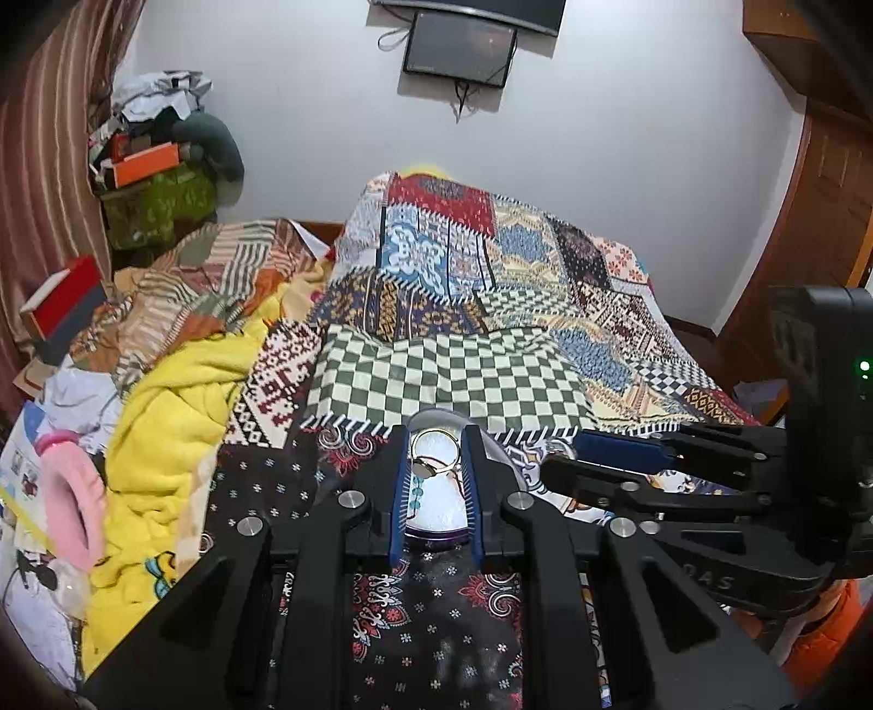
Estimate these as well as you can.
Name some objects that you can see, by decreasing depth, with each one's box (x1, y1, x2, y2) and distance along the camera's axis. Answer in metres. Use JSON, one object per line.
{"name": "patchwork blanket", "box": [70, 220, 315, 393], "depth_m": 0.678}
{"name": "patchwork blanket", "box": [200, 174, 754, 710], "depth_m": 0.472}

